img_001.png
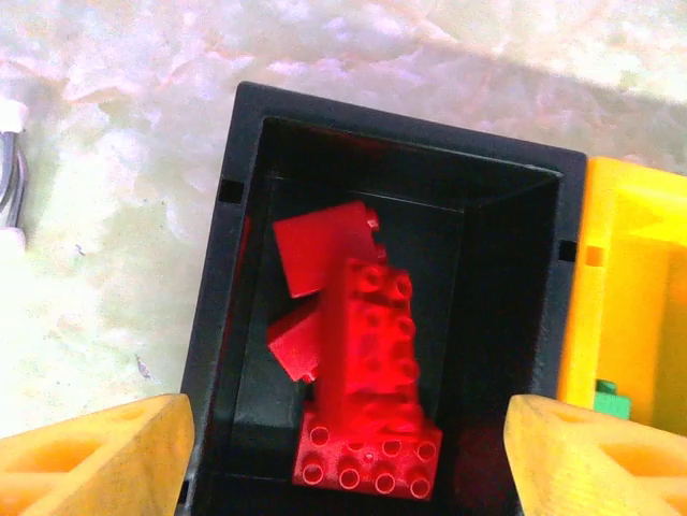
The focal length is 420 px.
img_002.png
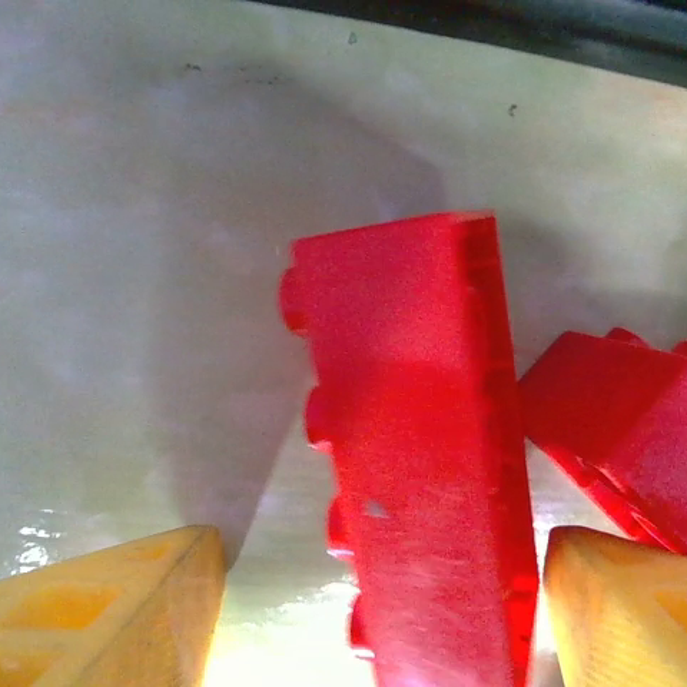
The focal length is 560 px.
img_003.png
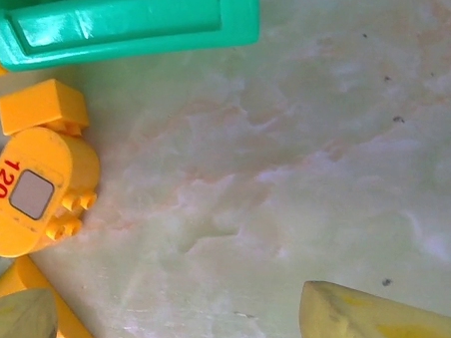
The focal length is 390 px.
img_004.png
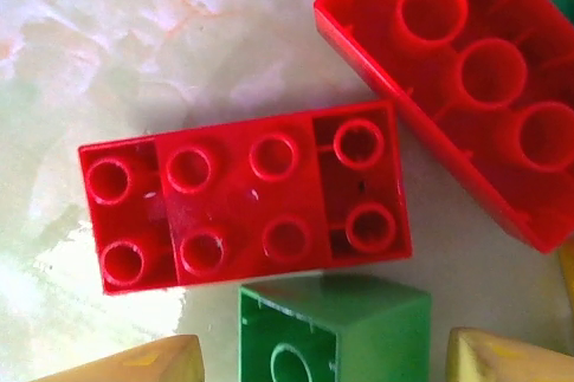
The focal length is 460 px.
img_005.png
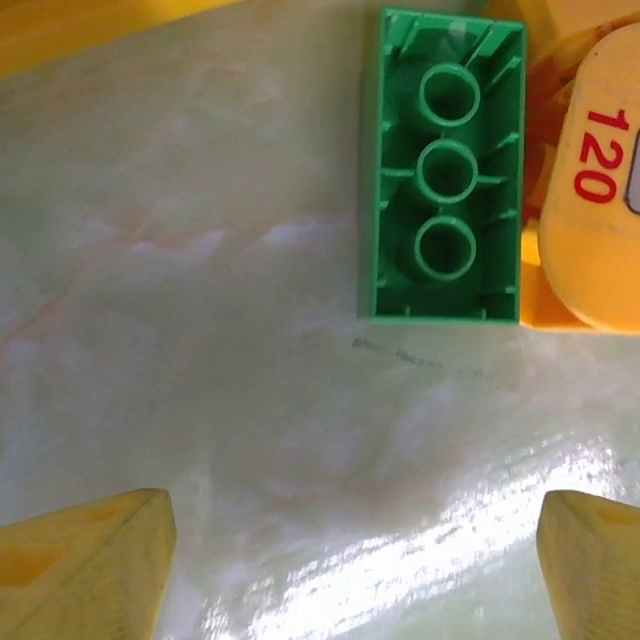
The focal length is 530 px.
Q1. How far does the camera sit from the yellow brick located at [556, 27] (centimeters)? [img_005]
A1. 10.2 centimeters

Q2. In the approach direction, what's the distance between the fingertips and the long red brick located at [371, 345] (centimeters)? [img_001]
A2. 5.5 centimeters

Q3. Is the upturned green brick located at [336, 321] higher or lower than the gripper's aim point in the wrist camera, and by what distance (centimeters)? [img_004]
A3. 1.1 centimeters up

